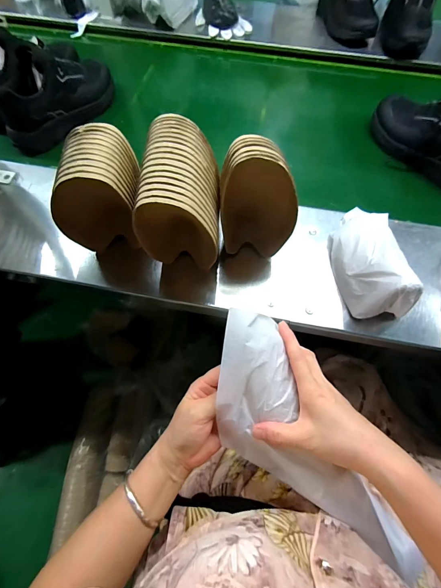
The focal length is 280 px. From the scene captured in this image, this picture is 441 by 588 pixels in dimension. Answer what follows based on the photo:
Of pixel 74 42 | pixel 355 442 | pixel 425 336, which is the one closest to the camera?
pixel 355 442

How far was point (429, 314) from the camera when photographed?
0.441 m

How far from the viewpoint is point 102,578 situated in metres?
0.279

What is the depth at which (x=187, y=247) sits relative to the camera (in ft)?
1.516

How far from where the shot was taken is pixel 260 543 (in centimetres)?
23.4

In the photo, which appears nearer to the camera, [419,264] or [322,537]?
[322,537]

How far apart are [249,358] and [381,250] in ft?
0.902

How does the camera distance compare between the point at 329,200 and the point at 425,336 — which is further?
the point at 329,200

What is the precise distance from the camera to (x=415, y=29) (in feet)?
2.202

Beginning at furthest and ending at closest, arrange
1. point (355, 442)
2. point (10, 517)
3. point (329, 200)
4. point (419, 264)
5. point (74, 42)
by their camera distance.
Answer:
point (10, 517) → point (74, 42) → point (329, 200) → point (419, 264) → point (355, 442)

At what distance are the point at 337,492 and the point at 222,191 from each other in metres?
0.361

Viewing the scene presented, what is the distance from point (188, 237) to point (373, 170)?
1.506ft

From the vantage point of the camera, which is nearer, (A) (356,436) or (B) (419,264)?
(A) (356,436)

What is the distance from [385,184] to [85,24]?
3.054 feet

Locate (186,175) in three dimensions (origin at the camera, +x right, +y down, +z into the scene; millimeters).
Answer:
(-39, -138, 313)

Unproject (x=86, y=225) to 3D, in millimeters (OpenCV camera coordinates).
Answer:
(-201, -103, 409)

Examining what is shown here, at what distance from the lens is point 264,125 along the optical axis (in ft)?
2.129

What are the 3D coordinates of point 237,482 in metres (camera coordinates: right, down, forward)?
(0.023, 0.251, 0.383)

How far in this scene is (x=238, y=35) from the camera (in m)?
0.731

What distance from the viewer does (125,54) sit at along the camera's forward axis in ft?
2.661

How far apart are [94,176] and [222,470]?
16.75 inches

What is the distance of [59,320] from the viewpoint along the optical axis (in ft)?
3.698

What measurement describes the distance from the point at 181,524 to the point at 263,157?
1.434 ft
